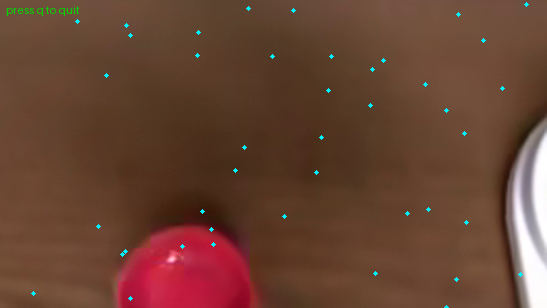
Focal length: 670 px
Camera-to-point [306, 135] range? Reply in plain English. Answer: Point [306, 135] sits about 0.383 m away.
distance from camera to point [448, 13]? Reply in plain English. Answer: Roughly 0.418 m.
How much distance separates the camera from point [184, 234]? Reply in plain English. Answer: I'd say 0.327 m.
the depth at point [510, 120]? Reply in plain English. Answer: Depth: 0.390 m.
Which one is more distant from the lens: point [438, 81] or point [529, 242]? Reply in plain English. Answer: Point [438, 81] is deeper.
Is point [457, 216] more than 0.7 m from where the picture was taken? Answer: no
